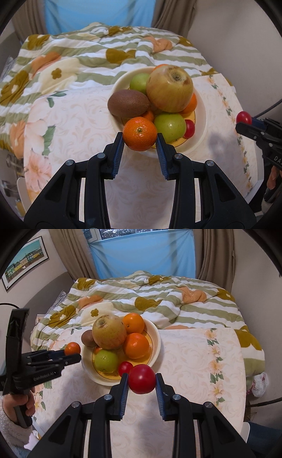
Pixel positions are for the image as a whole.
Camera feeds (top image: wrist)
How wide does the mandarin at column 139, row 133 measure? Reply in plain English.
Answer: Close to 1.4 inches.
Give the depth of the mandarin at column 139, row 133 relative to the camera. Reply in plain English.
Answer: 4.0 inches, roughly.
